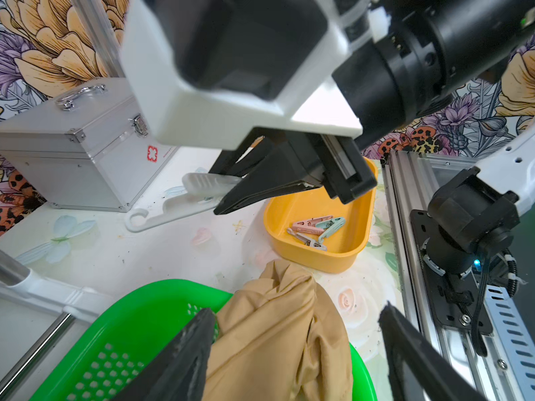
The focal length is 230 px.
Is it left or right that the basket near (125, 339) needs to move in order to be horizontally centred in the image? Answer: right
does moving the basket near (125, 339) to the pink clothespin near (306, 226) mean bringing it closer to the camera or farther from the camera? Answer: farther
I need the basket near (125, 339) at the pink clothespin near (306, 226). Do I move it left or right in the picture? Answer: right
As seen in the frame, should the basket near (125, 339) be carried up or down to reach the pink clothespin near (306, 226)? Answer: up
